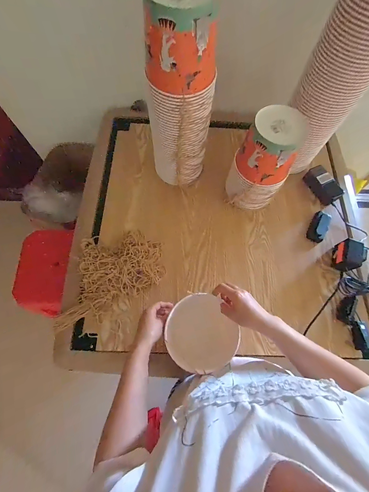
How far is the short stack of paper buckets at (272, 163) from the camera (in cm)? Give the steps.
Opposite edges: (291, 107), (240, 208)
Physical size ≈ 32.2 cm
Apparent size = √((291 - 240)² + (208 - 107)²) = 113 px
Focal length ≈ 220 px
Distance from the camera = focal length × physical size / apparent size = 220 × 32.2 / 113 = 62.7 cm
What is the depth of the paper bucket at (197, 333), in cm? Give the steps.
Opposite edges: (203, 292), (202, 374)
Physical size ≈ 20.2 cm
Apparent size = √((203 - 202)² + (374 - 292)²) = 82 px
Distance from the camera = focal length × physical size / apparent size = 220 × 20.2 / 82 = 54.2 cm
